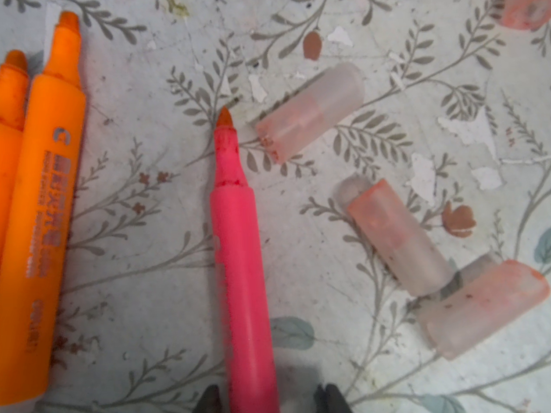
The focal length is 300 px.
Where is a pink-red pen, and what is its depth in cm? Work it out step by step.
Pixel: (240, 252)
Opposite edges: (226, 305), (267, 301)
Span in pixels = √((267 − 226)² + (305 − 301)²) = 41 px
True span ≈ 1.2 cm
Depth = focal length × true span ÷ span in pixels = 300 × 1.2 ÷ 41 = 8.8 cm
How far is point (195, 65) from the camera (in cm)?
10.9
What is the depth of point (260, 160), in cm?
10.6
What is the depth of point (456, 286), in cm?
10.4
